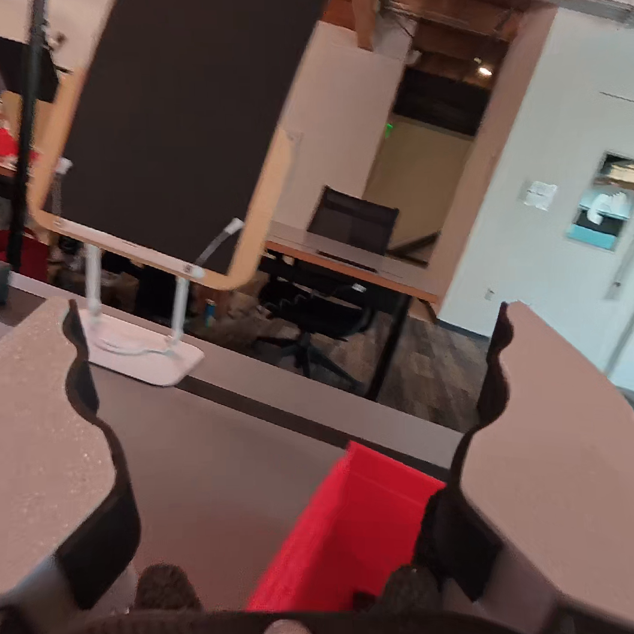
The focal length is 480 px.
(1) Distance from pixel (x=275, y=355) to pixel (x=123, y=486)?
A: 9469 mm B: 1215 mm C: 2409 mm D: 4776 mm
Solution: C
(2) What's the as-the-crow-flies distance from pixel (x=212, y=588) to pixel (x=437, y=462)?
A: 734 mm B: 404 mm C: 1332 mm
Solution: B
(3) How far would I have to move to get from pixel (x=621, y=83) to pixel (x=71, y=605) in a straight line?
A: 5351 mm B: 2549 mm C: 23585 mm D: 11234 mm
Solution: A
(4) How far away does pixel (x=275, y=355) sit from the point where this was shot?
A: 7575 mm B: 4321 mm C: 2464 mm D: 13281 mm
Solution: C
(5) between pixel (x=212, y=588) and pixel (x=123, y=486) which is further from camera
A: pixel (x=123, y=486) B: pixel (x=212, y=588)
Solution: B
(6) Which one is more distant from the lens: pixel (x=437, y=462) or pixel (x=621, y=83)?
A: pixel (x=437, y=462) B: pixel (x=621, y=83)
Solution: B
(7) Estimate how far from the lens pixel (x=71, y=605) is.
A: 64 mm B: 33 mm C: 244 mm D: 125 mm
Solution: A
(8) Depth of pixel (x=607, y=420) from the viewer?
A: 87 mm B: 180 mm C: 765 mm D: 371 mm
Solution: A
